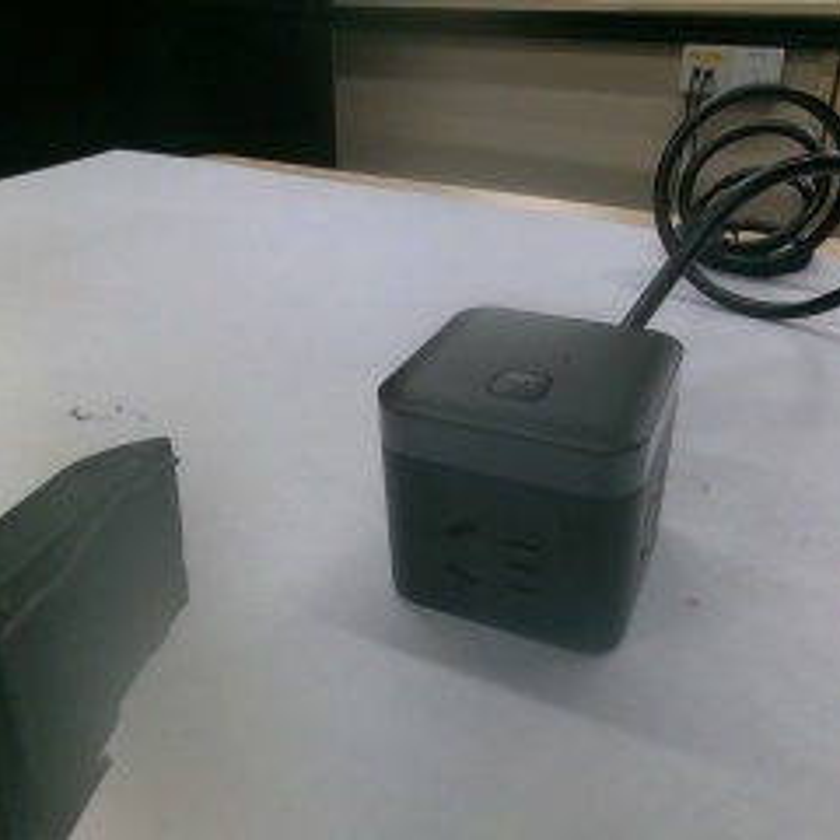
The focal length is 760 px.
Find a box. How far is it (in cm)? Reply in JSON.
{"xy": [530, 404], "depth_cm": 15.8}
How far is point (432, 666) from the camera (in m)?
0.173
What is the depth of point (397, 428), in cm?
16.3
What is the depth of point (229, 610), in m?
0.190
